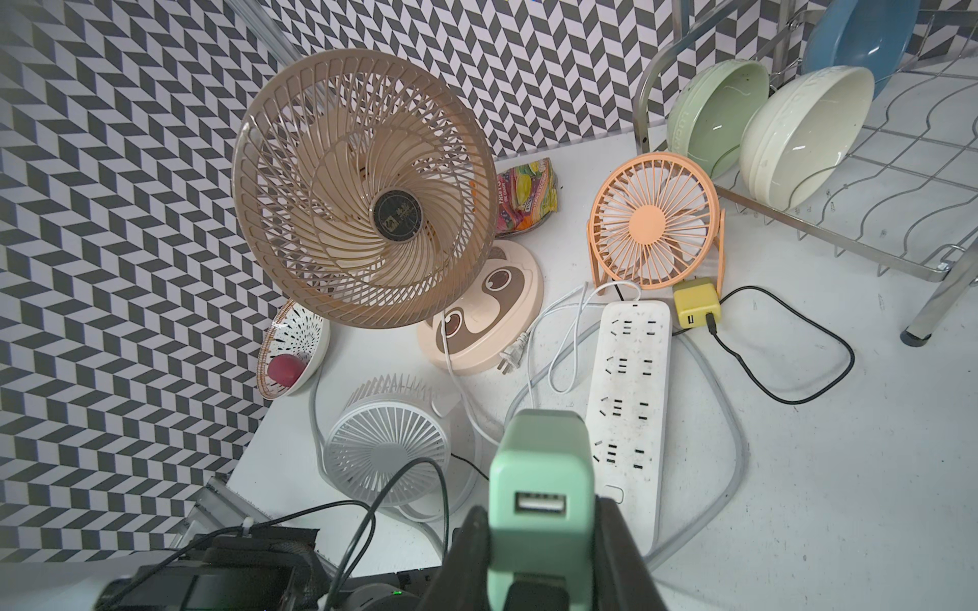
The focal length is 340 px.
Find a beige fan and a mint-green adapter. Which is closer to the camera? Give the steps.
Beige fan: pixel (368, 200), depth ≈ 34.4 cm
Mint-green adapter: pixel (541, 474), depth ≈ 7.8 cm
Depths: 7.8 < 34.4
Answer: mint-green adapter
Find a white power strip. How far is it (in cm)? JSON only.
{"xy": [626, 404], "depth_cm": 34.0}
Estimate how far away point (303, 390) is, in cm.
57.4
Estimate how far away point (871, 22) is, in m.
0.34
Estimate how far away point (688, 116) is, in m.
0.34
